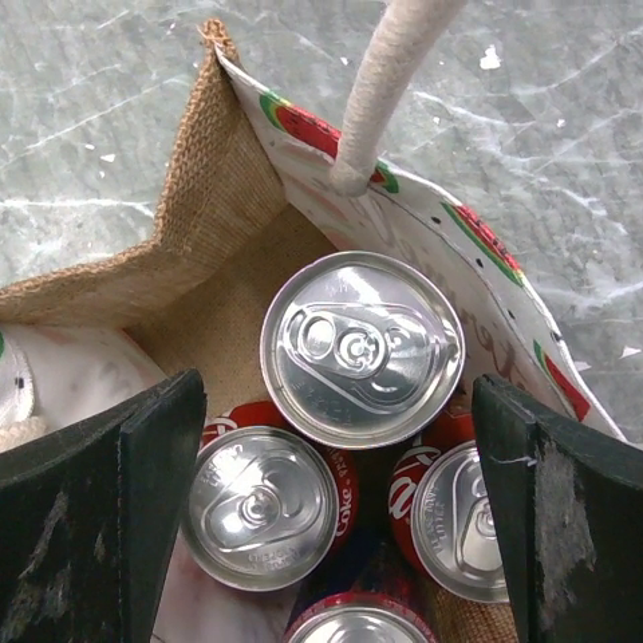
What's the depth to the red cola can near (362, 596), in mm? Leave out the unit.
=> 156
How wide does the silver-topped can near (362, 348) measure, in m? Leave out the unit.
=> 0.053
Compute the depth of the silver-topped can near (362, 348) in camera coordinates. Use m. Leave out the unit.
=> 0.142
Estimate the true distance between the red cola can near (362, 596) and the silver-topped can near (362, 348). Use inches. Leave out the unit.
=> 3.0
